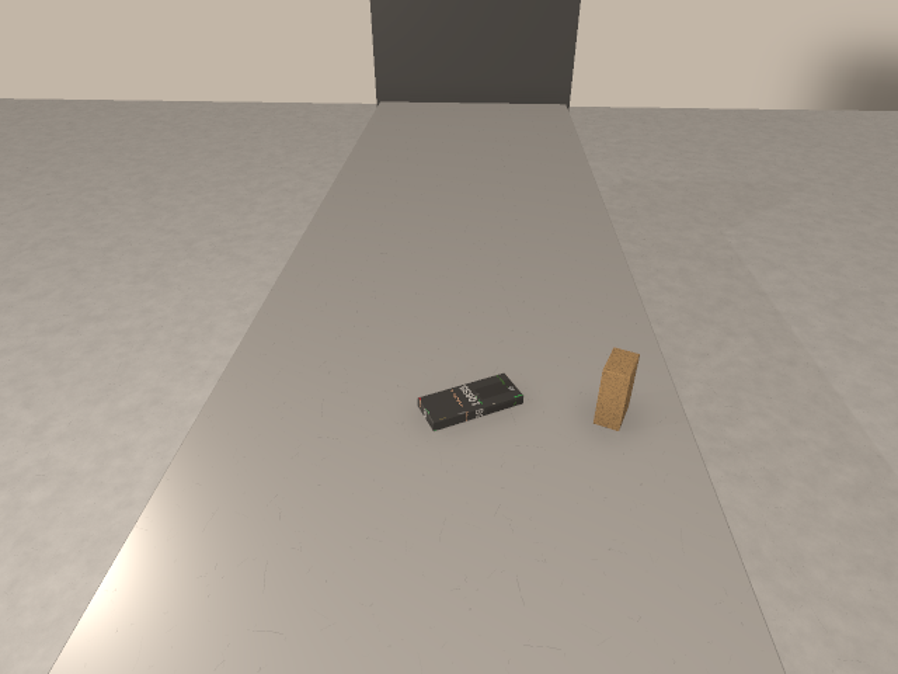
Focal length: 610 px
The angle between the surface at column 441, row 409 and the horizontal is 0 deg.
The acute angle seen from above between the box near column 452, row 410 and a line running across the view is 24 deg.
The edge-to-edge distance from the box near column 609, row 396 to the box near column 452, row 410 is 8.1 cm.
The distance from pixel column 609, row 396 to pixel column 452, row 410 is 16.9 cm.
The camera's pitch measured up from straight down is 55 deg.
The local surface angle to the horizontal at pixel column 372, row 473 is 0 deg.
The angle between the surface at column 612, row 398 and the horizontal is 90 deg.
